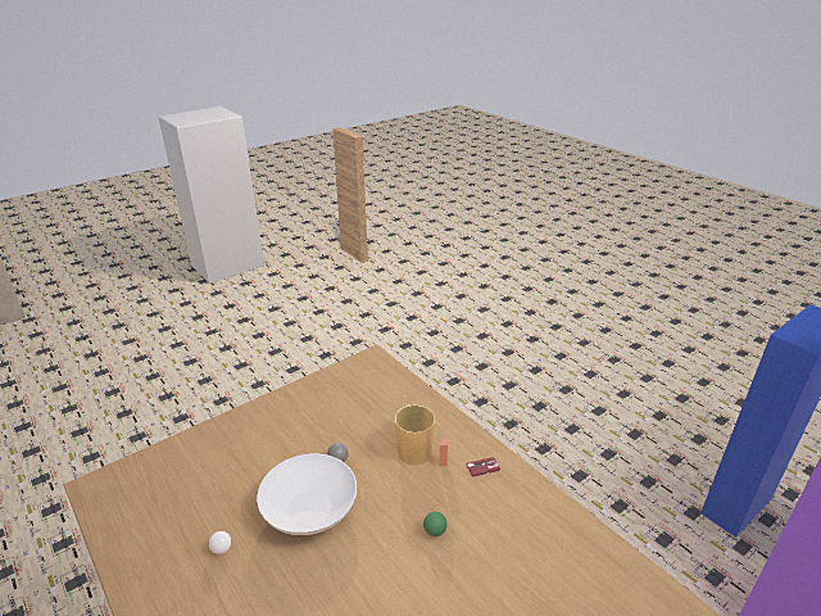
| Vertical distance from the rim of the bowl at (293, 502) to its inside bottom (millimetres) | 45 |
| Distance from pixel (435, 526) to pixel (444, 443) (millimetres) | 167 |
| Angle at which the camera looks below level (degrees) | 32 |
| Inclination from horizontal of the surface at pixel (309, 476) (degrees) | 36 |
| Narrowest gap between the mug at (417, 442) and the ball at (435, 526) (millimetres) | 128 |
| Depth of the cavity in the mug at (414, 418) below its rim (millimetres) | 84 |
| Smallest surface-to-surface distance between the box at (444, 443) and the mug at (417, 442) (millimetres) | 14 |
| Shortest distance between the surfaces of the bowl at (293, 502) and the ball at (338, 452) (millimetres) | 22 |
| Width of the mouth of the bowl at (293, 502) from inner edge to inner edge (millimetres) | 164 |
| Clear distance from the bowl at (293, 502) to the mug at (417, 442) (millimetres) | 107 |
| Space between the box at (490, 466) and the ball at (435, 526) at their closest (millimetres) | 119 |
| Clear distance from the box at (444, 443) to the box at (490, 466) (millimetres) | 37 |
